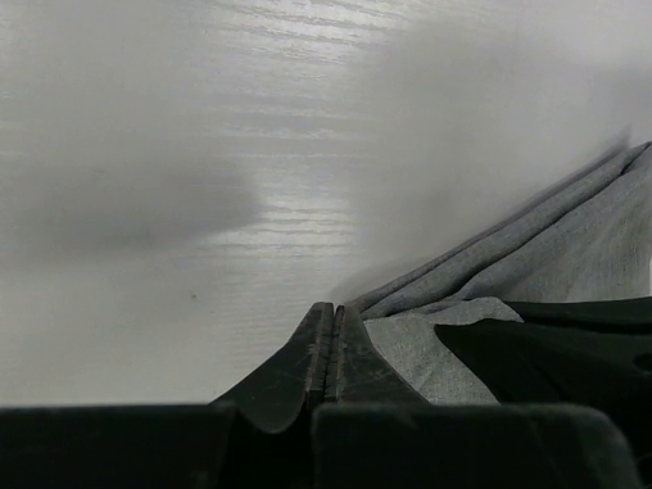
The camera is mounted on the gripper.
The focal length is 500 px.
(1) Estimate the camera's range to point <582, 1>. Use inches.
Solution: Point <582, 1> has a depth from the camera of 7.5 inches.
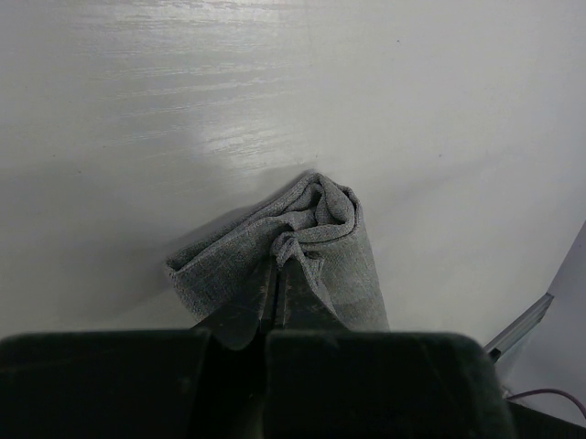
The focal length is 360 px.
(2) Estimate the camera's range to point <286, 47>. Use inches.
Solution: Point <286, 47> has a depth from the camera of 4.9 inches.
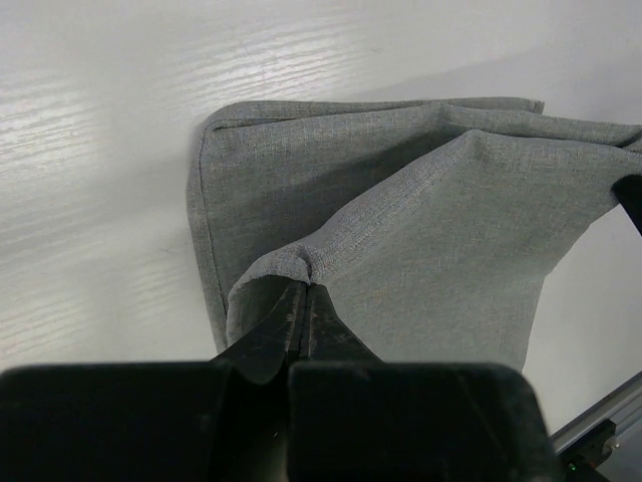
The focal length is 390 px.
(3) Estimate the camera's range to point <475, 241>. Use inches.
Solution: Point <475, 241> has a depth from the camera of 10.3 inches.
